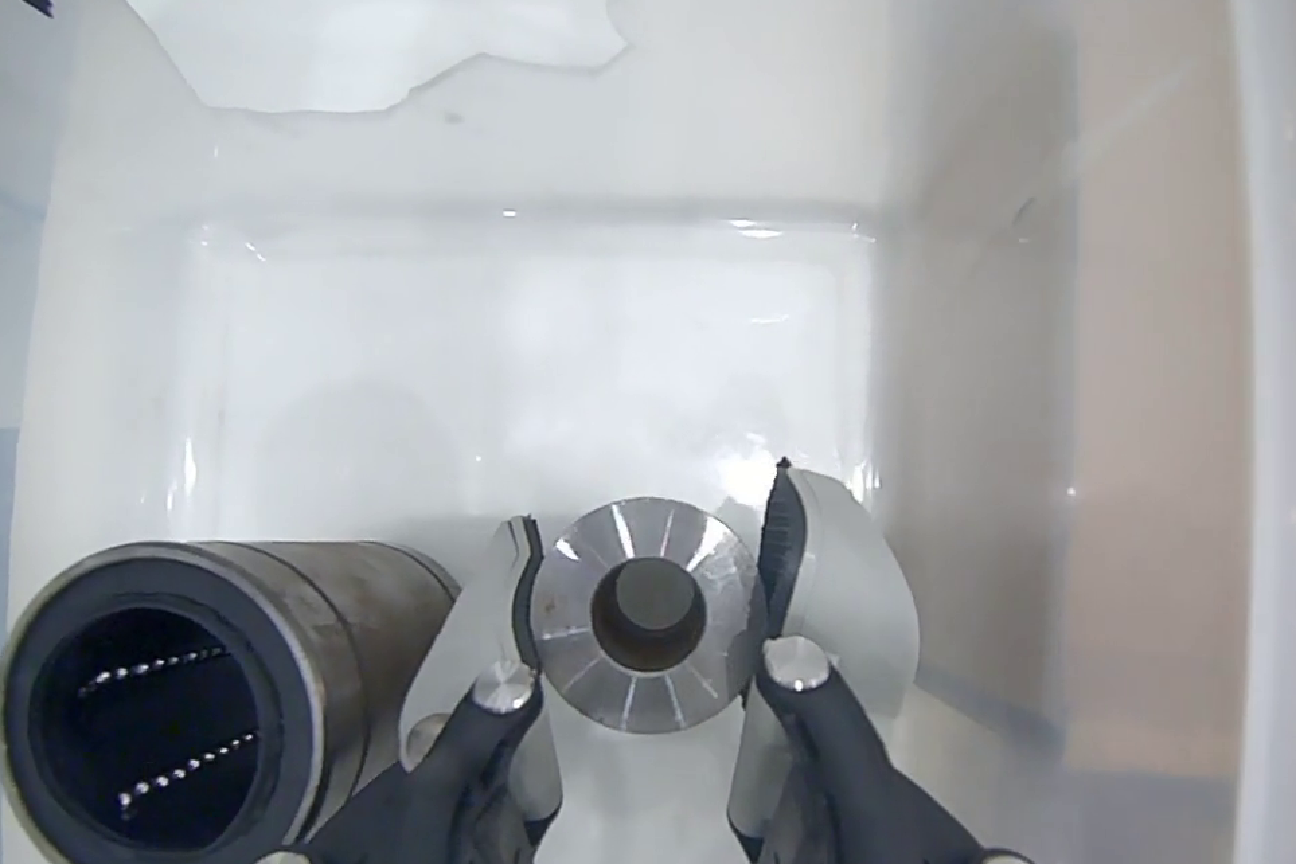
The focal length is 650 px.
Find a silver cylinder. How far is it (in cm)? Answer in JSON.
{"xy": [645, 617], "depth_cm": 10.7}
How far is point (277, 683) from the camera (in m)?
0.085
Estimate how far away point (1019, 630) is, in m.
0.097
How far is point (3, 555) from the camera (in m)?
0.153
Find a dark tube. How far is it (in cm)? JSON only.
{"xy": [170, 714], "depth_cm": 10.9}
